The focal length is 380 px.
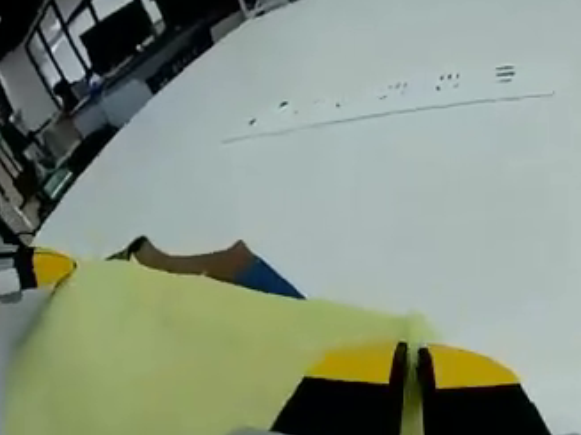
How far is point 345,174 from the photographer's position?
8.86 inches

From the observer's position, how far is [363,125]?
0.256 meters

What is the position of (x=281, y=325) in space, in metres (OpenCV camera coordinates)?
(-0.006, 0.048, 0.163)

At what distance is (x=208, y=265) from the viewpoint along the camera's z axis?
0.224m

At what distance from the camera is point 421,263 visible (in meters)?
0.154

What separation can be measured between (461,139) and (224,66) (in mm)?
522

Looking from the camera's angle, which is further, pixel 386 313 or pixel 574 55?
pixel 574 55

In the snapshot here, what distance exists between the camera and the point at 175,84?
0.738 m

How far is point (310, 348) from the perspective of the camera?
0.483ft

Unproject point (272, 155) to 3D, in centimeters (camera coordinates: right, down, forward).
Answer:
(-1.5, -4.8, 29.0)

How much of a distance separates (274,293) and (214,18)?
7.860ft

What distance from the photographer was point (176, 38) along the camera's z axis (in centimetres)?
201.3

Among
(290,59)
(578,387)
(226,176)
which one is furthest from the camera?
(290,59)

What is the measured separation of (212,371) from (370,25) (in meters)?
0.425

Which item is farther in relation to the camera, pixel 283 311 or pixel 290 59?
pixel 290 59

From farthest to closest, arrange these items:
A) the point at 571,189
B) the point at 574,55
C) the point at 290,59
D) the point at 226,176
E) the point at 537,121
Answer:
1. the point at 290,59
2. the point at 226,176
3. the point at 574,55
4. the point at 537,121
5. the point at 571,189

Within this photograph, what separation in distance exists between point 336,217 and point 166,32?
283.9cm

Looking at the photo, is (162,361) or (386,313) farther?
(162,361)

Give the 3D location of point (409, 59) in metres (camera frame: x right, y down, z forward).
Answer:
(0.101, -0.141, 0.299)

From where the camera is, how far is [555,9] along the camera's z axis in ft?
0.821

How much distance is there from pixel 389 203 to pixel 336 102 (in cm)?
14.5

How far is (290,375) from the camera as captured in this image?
0.143 m

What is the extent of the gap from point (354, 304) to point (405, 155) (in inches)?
3.88
